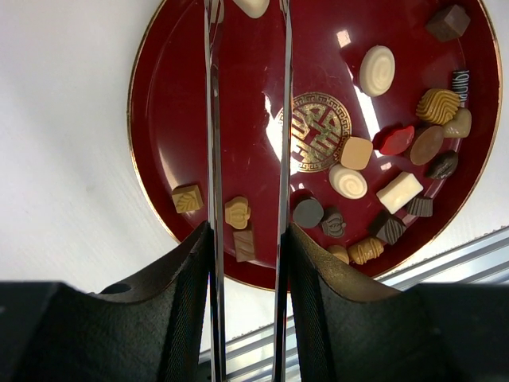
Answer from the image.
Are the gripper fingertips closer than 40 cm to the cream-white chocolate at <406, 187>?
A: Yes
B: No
A: Yes
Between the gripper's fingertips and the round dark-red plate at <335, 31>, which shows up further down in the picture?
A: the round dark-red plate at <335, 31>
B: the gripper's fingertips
B: the gripper's fingertips
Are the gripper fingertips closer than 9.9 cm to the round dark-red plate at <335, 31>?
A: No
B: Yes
A: No
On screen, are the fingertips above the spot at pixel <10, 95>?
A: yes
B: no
B: no
